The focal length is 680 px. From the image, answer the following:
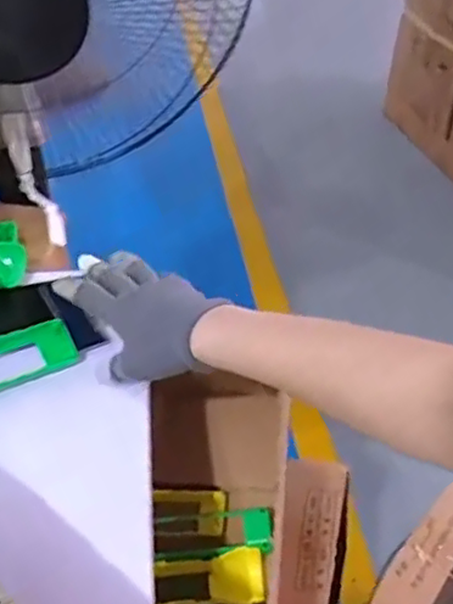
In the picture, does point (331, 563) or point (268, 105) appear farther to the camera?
point (268, 105)

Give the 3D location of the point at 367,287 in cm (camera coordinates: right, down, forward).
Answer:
(35.6, -3.5, 171.1)

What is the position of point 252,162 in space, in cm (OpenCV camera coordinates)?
(7.3, -37.3, 187.1)

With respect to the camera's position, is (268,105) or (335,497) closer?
(335,497)

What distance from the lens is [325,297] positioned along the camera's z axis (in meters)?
1.818

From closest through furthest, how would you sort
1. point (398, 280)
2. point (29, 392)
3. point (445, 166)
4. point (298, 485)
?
point (29, 392) → point (298, 485) → point (398, 280) → point (445, 166)

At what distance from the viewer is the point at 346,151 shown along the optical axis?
1.686 metres

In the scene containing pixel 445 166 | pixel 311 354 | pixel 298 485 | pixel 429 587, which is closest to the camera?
pixel 311 354

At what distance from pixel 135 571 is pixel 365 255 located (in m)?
1.335

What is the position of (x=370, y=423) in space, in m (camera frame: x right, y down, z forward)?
(0.085, 0.072, 0.395)

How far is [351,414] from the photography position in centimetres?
40.7

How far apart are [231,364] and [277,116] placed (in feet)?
4.667

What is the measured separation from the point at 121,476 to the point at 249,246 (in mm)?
1208

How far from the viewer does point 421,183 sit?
62.53 inches

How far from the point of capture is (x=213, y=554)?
60.2cm

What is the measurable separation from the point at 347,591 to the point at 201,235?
3.009ft

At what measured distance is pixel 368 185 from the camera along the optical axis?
1.666 meters

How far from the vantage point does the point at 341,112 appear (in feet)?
5.478

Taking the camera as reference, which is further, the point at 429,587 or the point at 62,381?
the point at 429,587

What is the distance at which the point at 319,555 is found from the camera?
0.704 m

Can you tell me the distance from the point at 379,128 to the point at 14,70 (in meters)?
1.252

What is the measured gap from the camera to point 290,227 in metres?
1.859

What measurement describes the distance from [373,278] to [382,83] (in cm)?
60.8
